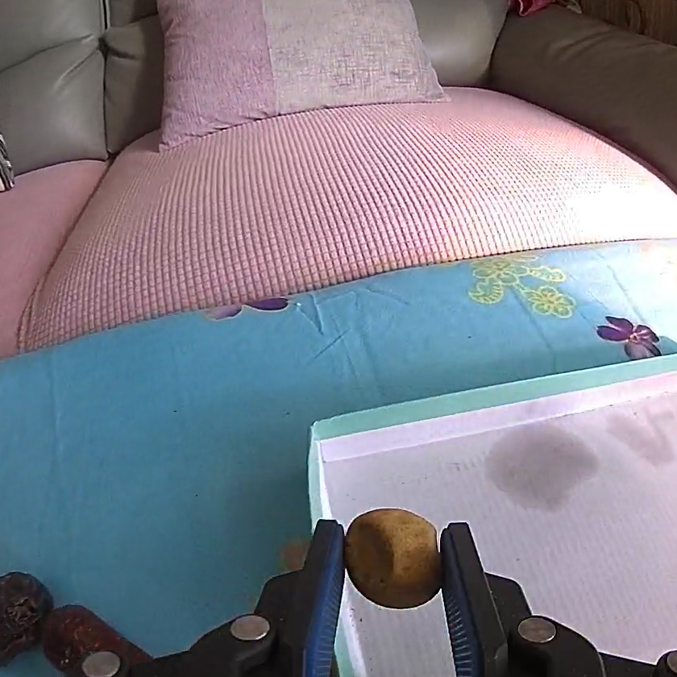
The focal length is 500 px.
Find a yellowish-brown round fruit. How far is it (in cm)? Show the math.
Position in the image: (393, 558)
Opposite edges: (393, 508), (393, 608)
Size in the image = 608 - 508 = 100 px
True size ≈ 2.3 cm
Distance = focal length * true size / size in the image = 500 * 2.3 / 100 = 11.5 cm
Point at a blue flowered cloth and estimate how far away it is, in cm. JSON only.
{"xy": [134, 467], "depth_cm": 24.2}
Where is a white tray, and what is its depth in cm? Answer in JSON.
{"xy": [644, 518], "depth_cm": 22.2}
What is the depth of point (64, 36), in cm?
55.3
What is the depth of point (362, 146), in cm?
48.3
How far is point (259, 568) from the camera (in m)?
0.212
